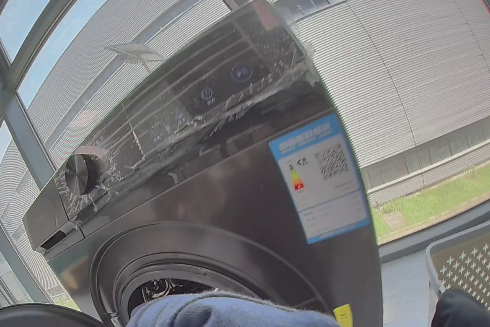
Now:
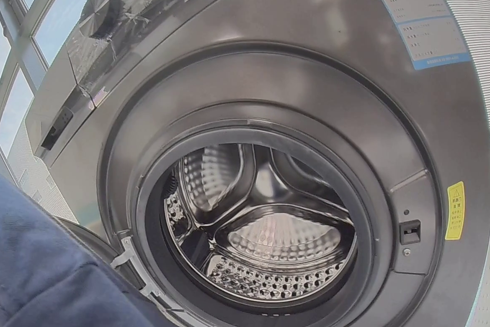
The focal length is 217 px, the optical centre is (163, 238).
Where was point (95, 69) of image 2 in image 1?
[82, 214]
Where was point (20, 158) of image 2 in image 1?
[5, 205]
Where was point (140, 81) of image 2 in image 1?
[117, 230]
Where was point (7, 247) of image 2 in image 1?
moved
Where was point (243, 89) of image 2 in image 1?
[188, 247]
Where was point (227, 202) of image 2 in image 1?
hidden
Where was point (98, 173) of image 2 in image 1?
[90, 276]
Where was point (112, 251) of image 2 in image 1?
out of view
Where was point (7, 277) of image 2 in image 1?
moved
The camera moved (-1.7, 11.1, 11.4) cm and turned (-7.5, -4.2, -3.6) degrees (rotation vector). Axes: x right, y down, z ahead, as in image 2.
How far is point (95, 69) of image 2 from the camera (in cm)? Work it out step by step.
Same point in image 1: (82, 214)
Lens distortion: too large to triangulate
Estimated depth ≈ 21.0 cm
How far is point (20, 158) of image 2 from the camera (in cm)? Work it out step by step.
Same point in image 1: (5, 205)
Lens distortion: too large to triangulate
Estimated depth ≈ 195.9 cm
